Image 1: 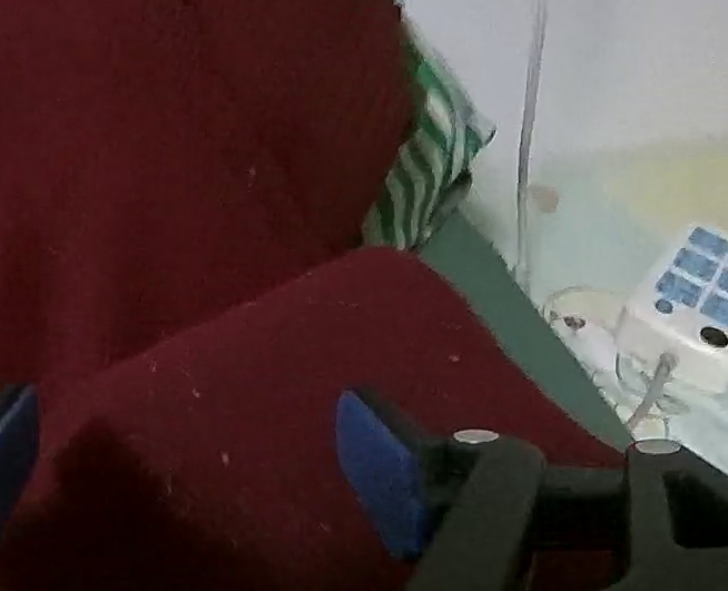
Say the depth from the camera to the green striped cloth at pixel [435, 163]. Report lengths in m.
about 0.335 m
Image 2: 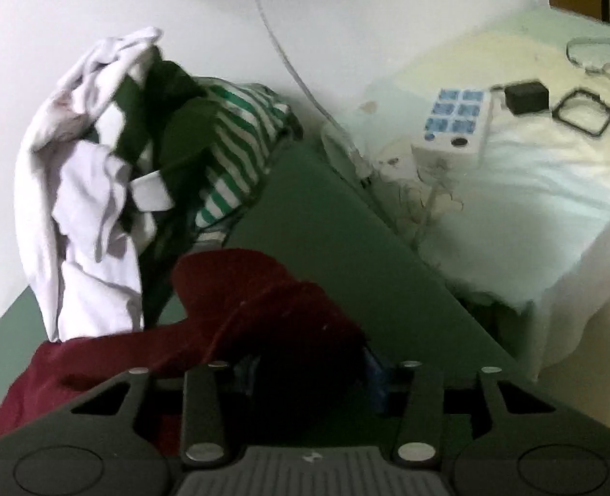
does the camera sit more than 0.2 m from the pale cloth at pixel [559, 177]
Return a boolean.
true
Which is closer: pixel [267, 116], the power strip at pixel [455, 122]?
pixel [267, 116]
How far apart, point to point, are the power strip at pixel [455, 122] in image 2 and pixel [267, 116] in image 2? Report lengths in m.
about 0.257 m
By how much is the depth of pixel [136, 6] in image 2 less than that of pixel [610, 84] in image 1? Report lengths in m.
0.311 m
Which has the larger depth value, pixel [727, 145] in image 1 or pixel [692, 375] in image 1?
pixel [727, 145] in image 1
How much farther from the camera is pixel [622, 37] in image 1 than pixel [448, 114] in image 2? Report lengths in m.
0.188 m
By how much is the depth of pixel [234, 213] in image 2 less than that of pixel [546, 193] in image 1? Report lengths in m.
0.324 m
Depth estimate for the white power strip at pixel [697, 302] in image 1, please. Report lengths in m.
about 0.528 m
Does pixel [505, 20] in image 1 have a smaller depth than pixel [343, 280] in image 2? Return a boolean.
false
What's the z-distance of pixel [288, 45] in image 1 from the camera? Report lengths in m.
about 0.258 m
